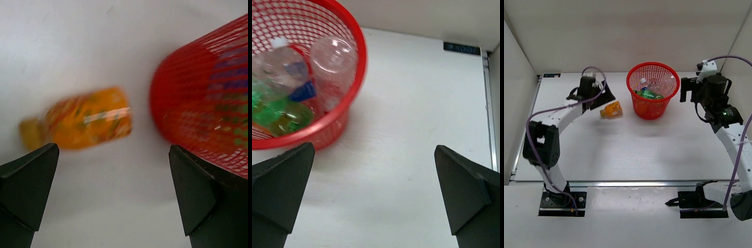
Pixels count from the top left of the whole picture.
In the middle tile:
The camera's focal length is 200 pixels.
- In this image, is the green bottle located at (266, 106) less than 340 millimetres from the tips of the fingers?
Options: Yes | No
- Yes
